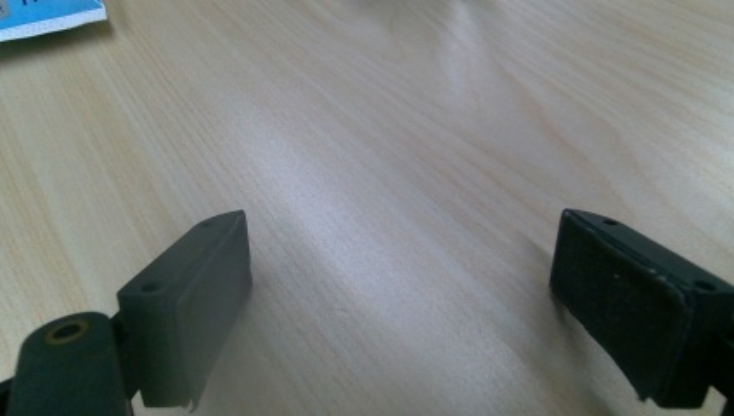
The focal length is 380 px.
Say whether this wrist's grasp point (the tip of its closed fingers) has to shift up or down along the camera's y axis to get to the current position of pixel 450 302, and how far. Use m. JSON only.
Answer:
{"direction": "down", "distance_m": 0.019}

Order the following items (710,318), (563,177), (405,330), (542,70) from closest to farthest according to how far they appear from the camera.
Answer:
(710,318) → (405,330) → (563,177) → (542,70)

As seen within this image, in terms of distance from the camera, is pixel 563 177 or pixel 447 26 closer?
pixel 563 177

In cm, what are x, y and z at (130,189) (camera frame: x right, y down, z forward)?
(-7.6, -0.6, 12.0)

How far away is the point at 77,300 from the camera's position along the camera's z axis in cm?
10.3

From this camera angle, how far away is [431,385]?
0.092 meters

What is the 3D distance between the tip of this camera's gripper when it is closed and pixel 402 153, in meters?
0.028

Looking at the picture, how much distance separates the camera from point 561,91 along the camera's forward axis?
0.137 meters

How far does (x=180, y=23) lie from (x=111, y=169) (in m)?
0.075

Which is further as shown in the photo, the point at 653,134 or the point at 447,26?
the point at 447,26

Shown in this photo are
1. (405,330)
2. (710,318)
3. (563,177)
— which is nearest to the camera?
(710,318)

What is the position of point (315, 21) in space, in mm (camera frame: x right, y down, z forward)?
(-21, -78, 158)

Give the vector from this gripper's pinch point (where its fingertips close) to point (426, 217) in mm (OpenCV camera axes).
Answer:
(9, -4, 1)

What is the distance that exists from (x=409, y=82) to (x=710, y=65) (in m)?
0.116

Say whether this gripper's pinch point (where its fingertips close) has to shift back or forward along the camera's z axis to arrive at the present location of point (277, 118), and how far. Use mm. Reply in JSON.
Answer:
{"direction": "forward", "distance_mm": 21}

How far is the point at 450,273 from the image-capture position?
0.345ft

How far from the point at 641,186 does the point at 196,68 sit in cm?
16.3

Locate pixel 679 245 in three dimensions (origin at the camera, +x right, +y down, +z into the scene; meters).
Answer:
(0.091, 0.011, 0.109)

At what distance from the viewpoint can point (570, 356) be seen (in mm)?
94

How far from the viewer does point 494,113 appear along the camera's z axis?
0.133 m

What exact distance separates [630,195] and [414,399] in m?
0.091

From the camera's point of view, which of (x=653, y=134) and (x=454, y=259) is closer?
(x=454, y=259)

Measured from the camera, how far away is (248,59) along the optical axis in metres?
0.148

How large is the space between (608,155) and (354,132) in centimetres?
8.5

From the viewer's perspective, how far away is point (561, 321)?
0.323ft

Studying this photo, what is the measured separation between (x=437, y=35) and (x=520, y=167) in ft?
0.222

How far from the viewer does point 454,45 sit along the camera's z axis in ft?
0.489
